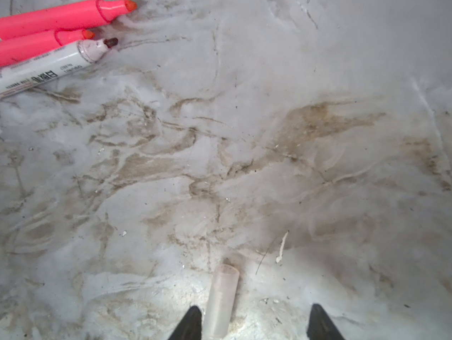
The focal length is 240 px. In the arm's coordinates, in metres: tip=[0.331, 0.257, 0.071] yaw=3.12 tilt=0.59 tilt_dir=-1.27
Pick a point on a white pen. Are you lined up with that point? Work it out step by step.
White pen: pixel (36, 73)
Going straight down, the gripper lands at: (274, 279)
Gap right in the picture ≈ -0.169 m
Gap up in the picture ≈ 0.127 m
Picture right, in the arm's axes = (cos(yaw), sin(yaw)) = (cos(3.12), sin(3.12)) = (-1.000, 0.022)
Picture up, in the arm's axes = (-sin(yaw), cos(yaw)) = (-0.022, -1.000)
Move = gap right · picture right + gap up · picture up = -0.169 · (-1.000, 0.022) + 0.127 · (-0.022, -1.000) = (0.166, -0.131) m
Target = tip + move = (0.331, 0.257) + (0.166, -0.131) = (0.497, 0.126) m
Length of the move = √(0.166² + (-0.131)²) = 0.211 m
Lined up (within 0.02 m)? 0.211 ≥ 0.02, so no
